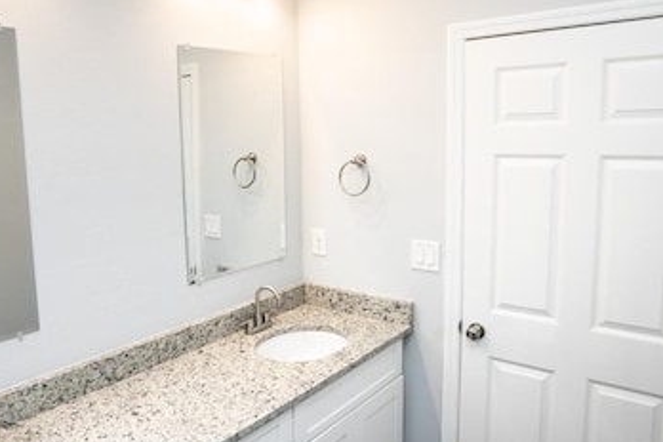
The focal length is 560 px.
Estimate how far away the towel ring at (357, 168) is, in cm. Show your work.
Endpoints: (356, 154), (356, 197)
True size ≈ 19.0 cm
Size in pixels = 197 - 154 = 43 px
Distance = focal length · true size / size in pixels = 560 · 19.0 / 43 = 247.4 cm
